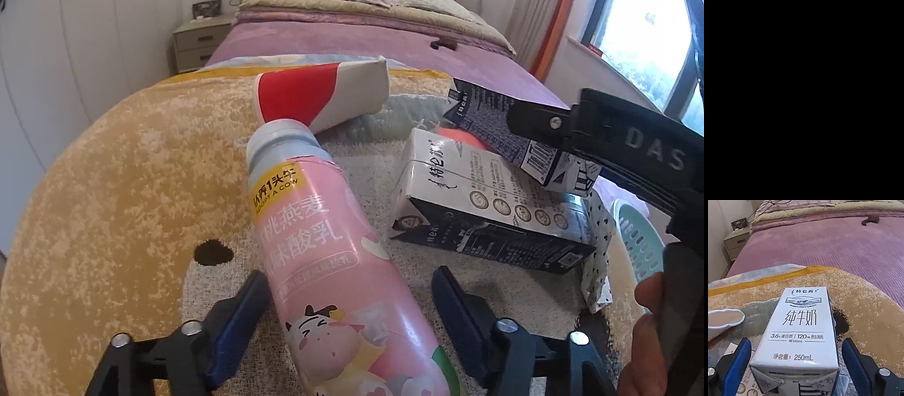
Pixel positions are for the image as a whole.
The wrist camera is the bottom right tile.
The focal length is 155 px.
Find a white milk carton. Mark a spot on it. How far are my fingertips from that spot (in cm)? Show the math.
Where the fingertips would meet: at (799, 345), depth ~ 12.9 cm
White milk carton: at (798, 335), depth ~ 10.6 cm
Forward = object depth - fingertip depth = 10.6 - 12.9 = -2.3 cm
Right of the fingertips ~ -0.1 cm
Down from the fingertips ~ -1.4 cm
Straight-line distance = sqrt(forward**2 + right**2 + down**2) = sqrt((-2.3)**2 + (-0.1)**2 + (-1.4)**2) = 2.7 cm
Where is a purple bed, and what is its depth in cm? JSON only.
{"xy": [873, 252], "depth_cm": 67.8}
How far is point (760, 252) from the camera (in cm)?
89.8
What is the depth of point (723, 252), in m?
1.879
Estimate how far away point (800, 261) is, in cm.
72.1
